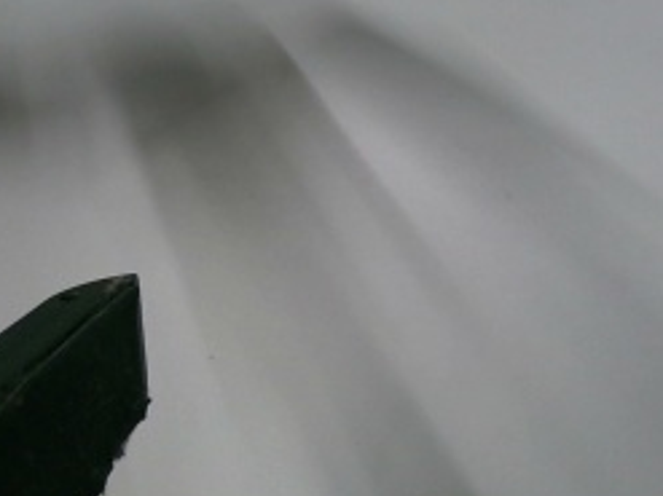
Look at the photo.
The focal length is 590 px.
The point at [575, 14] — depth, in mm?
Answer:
275 mm, roughly.
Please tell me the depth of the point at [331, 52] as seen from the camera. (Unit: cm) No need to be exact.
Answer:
30 cm or so.
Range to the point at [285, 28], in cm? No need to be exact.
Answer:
It's about 32 cm away.
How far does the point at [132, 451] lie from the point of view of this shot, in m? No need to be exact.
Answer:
I'd say 0.19 m.
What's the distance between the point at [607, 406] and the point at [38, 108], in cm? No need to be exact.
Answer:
Approximately 31 cm.
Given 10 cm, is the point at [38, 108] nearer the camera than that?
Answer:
no
